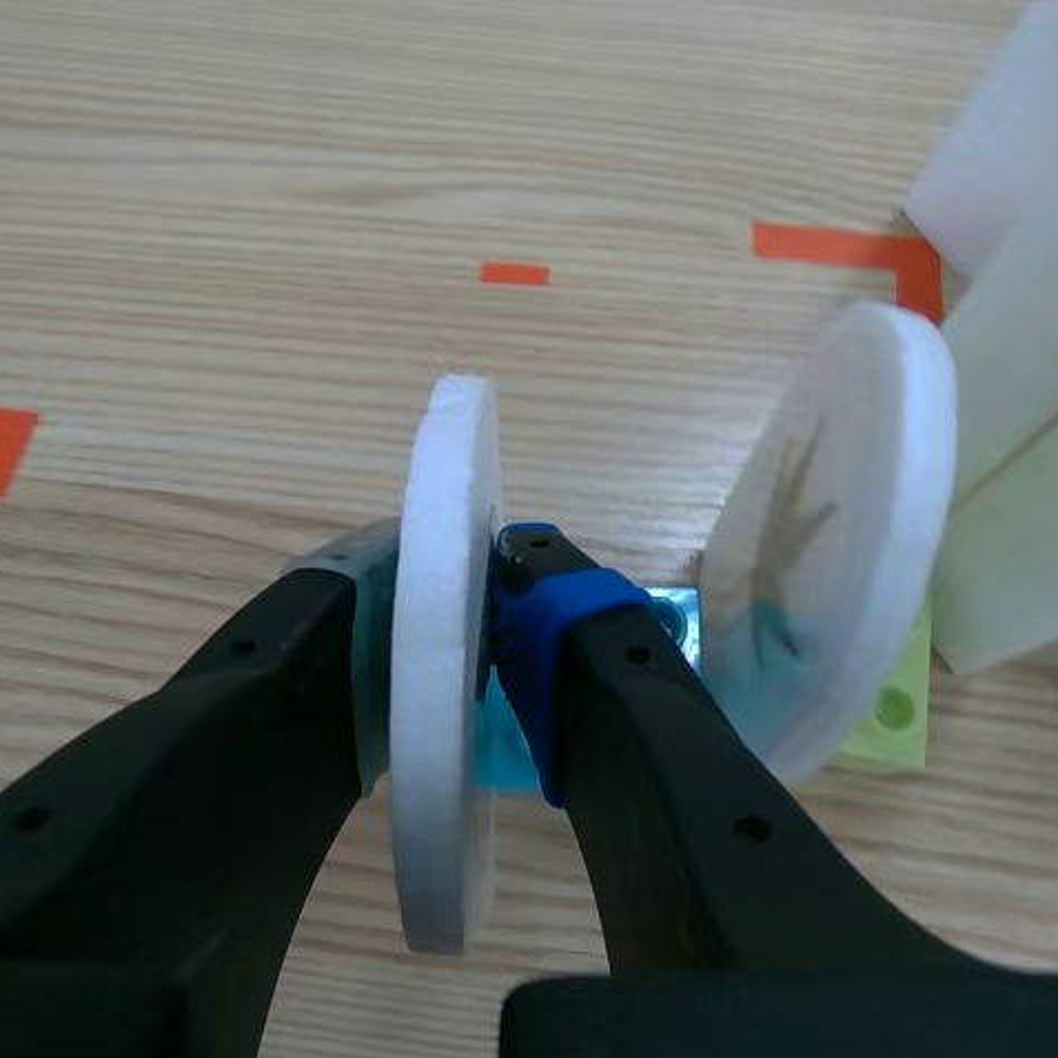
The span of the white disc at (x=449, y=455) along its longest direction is 61mm.
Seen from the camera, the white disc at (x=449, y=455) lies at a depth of 89mm.
